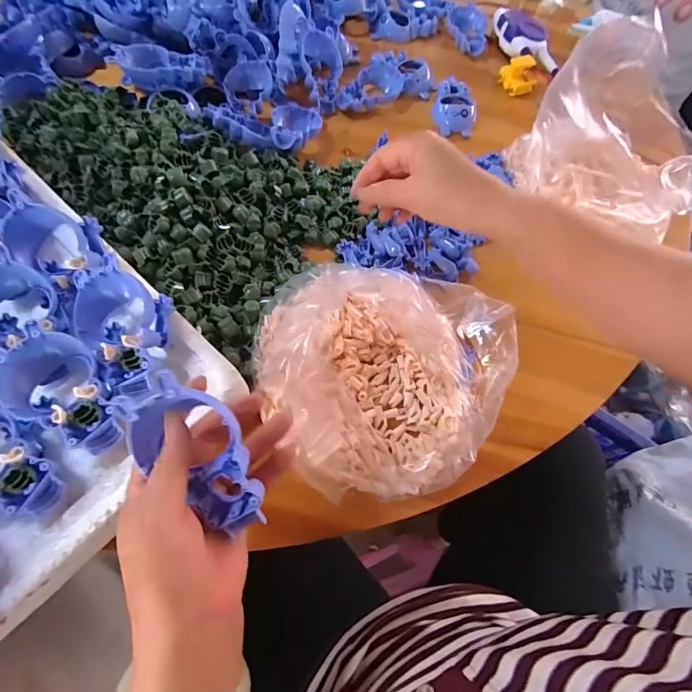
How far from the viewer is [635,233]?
1.382 ft

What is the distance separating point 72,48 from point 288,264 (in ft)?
1.490

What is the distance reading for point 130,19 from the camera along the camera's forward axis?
0.524 m

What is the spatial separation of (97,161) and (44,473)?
12.52 inches

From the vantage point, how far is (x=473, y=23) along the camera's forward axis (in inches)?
24.45

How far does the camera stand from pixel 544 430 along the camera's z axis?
14.23 inches

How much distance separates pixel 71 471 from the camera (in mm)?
279

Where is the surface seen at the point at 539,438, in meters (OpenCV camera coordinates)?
(0.173, 0.083, 0.358)

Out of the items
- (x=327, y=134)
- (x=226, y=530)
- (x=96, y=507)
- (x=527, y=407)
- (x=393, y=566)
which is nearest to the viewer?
(x=226, y=530)

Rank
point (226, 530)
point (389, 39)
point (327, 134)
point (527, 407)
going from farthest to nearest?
point (389, 39)
point (327, 134)
point (527, 407)
point (226, 530)

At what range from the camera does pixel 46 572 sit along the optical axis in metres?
0.242

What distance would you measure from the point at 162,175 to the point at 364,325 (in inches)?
9.58

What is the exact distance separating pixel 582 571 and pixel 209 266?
23.05 inches

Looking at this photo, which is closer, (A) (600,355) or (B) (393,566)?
(A) (600,355)

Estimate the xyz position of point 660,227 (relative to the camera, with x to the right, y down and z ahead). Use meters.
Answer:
(0.344, -0.130, 0.439)

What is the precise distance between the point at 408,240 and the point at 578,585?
485 millimetres

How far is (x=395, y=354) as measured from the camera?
38.5 cm

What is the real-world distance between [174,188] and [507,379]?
355 millimetres

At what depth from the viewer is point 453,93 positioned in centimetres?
54.1

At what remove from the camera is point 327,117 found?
20.86 inches

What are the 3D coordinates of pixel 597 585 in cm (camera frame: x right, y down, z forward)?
(32.1, 30.5, 51.1)

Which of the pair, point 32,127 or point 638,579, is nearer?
point 32,127

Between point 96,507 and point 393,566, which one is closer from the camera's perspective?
point 96,507
